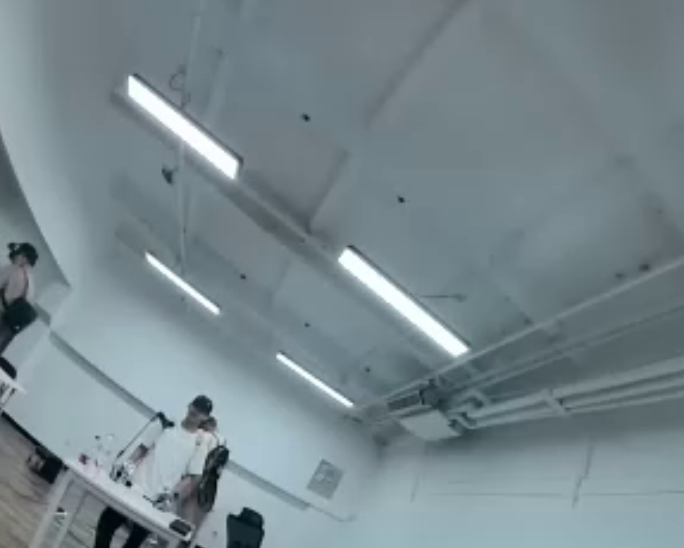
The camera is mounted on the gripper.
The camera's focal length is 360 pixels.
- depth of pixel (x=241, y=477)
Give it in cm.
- about 575.4 cm
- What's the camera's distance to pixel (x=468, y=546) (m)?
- about 2.828 m
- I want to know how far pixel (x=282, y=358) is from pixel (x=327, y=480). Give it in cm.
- about 262.7 cm
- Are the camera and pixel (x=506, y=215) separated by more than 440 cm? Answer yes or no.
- no
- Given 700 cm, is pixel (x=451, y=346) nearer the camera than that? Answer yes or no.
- yes
